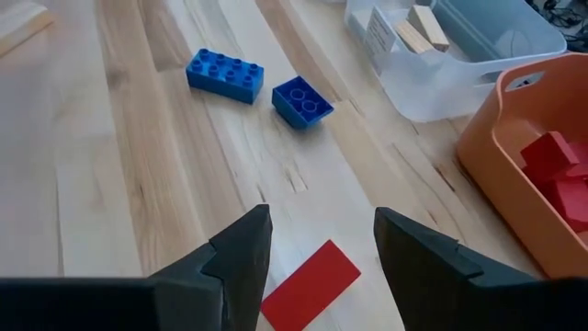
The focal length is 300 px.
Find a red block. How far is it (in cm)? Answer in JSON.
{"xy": [313, 286], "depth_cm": 19.4}
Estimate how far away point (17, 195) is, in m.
0.209
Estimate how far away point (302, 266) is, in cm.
20.1
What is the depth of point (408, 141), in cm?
29.0
